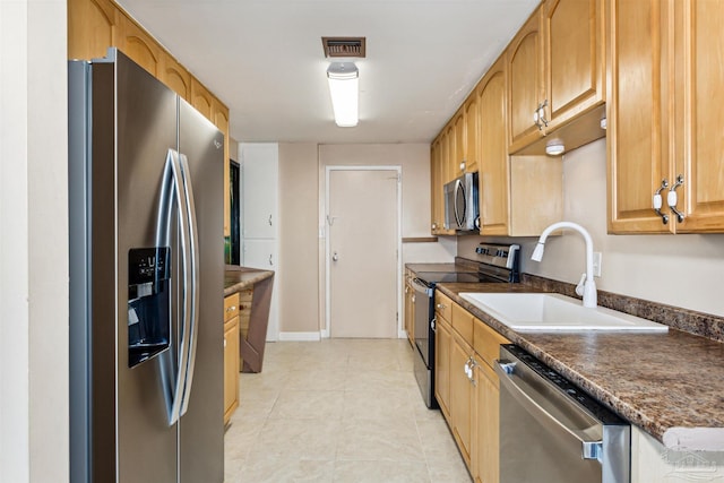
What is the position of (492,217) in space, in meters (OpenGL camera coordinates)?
(0.80, 0.15, -2.58)

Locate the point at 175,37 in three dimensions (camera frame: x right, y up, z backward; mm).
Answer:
(-952, 1042, -2158)

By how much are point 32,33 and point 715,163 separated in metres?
1.45

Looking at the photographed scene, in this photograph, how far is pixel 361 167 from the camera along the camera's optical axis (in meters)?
4.82

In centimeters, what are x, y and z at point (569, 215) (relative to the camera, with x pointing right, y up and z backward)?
(111, 14, -227)

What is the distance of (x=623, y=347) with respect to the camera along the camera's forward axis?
3.86 ft

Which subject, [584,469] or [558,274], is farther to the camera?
[558,274]

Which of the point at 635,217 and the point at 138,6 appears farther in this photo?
the point at 138,6

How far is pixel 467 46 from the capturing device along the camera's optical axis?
2.28 m

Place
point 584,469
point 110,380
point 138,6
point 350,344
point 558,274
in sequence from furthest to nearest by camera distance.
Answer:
point 350,344 → point 558,274 → point 138,6 → point 110,380 → point 584,469

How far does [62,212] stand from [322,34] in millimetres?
1602

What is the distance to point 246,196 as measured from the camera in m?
4.76

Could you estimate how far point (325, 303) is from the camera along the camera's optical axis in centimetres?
487

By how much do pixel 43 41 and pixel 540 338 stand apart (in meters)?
1.45

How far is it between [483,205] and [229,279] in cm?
178

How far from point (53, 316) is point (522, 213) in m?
2.11

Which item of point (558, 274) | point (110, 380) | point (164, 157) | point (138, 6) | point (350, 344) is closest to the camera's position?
point (110, 380)

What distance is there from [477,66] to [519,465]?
7.16 feet

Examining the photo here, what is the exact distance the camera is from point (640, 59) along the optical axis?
3.80 ft

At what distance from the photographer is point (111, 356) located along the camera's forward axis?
108cm

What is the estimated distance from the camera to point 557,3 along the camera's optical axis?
1.68 meters

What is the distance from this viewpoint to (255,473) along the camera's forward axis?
84.4 inches

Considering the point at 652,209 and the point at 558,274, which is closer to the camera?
the point at 652,209
